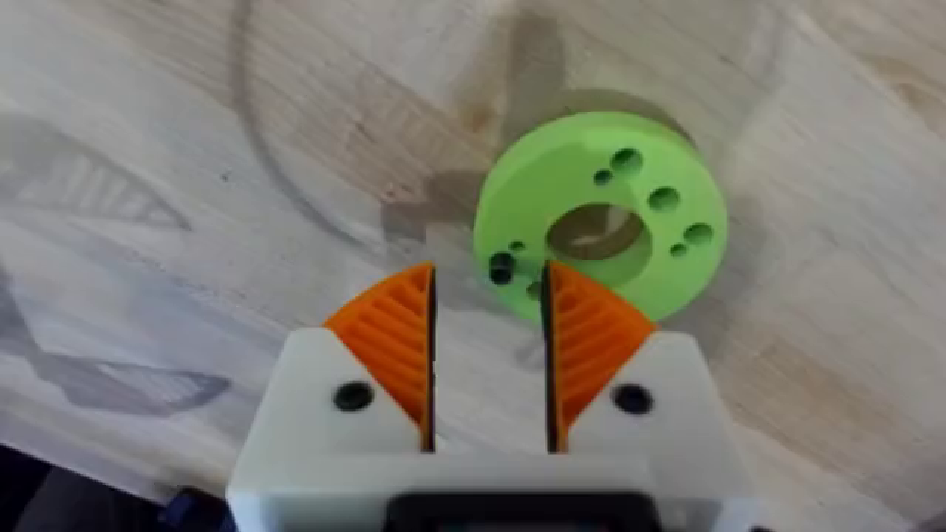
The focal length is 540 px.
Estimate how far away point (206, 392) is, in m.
0.29
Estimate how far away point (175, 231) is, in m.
0.23
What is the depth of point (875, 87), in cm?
17.4
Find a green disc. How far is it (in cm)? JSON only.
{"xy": [599, 157], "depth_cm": 17.3}
